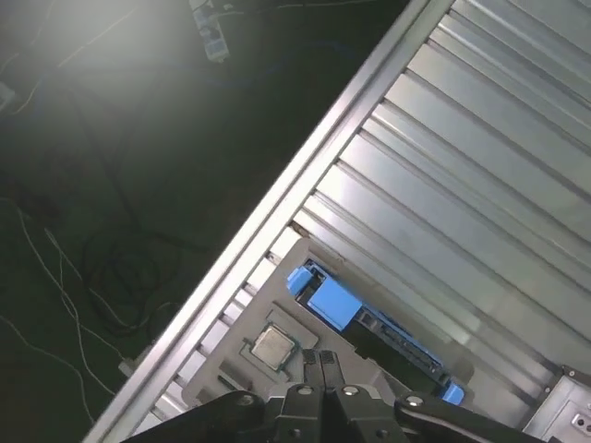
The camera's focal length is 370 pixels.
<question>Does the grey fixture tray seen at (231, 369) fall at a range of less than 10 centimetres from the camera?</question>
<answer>no</answer>
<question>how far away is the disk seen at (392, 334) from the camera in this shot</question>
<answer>Around 21.7 centimetres.</answer>
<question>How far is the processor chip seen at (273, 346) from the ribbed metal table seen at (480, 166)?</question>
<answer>Roughly 27.6 centimetres in a straight line.</answer>
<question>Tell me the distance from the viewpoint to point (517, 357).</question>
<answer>Maybe 36.1 centimetres.</answer>
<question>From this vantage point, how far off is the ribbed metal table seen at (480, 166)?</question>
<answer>Somewhere near 37.2 centimetres.</answer>
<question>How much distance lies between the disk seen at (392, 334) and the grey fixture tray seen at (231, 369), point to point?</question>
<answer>Roughly 19.7 centimetres in a straight line.</answer>
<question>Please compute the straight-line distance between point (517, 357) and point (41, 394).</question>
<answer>Straight line: 146.8 centimetres.</answer>
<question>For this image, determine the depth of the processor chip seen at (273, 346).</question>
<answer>It's roughly 35.1 centimetres from the lens.</answer>
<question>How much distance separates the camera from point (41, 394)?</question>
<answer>Its depth is about 123.5 centimetres.</answer>
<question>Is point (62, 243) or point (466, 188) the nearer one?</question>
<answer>The nearer one is point (466, 188).</answer>
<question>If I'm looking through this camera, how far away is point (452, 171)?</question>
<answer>Looks like 37.3 centimetres.</answer>
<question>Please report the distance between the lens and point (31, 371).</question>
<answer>Approximately 124.1 centimetres.</answer>
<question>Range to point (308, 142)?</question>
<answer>37.9 centimetres, roughly.</answer>
